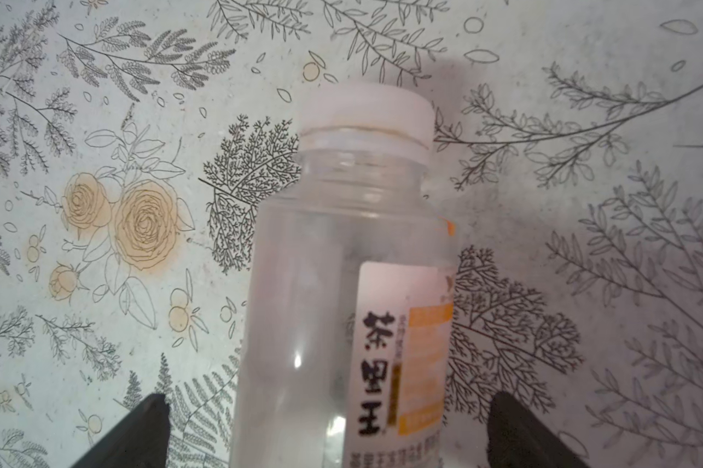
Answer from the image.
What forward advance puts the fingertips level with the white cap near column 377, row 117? Close to 3.1 centimetres.
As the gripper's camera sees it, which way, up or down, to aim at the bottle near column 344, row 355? Up, in its own frame.
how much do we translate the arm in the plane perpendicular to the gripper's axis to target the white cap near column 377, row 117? Adjust 1.3 centimetres to the right and 6.5 centimetres up.
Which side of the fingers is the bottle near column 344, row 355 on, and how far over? Just about 0.4 centimetres to the right.
